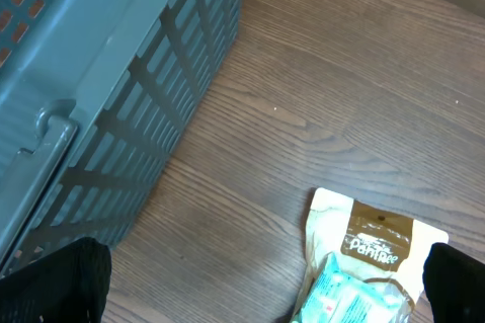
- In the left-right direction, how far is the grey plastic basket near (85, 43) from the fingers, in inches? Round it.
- Left: 9 in
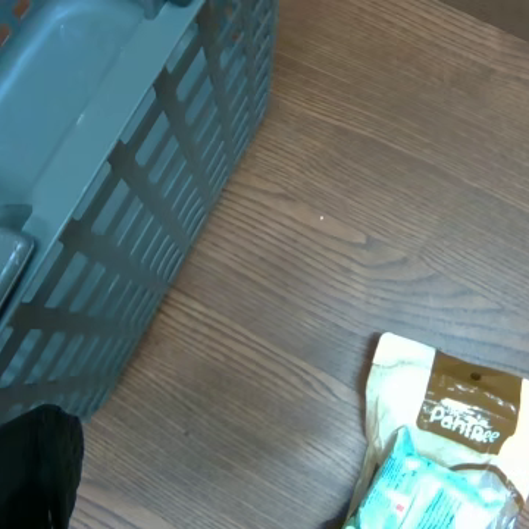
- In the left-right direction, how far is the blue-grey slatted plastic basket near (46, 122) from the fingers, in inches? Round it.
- Left: 9 in
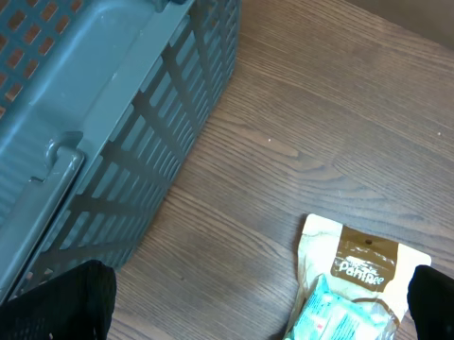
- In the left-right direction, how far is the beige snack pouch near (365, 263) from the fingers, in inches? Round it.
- Right: 5 in
